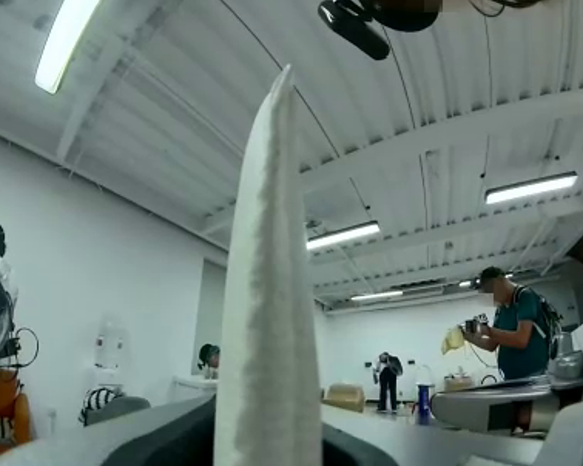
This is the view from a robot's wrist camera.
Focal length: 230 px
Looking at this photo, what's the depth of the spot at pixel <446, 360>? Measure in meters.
4.775 meters.
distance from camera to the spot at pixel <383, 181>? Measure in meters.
2.645 meters.
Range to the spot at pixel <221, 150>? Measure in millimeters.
2174 millimeters.
